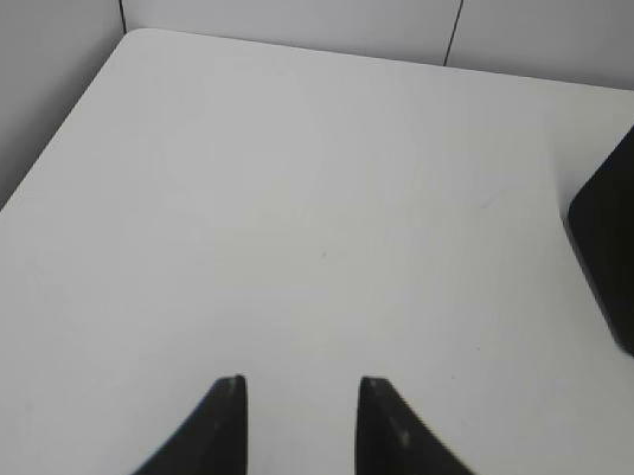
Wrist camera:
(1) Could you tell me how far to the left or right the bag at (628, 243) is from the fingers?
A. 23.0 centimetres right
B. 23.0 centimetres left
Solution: A
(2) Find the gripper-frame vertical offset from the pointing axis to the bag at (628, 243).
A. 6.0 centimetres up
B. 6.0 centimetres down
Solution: B
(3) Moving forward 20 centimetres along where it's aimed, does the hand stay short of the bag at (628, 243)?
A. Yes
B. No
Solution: A
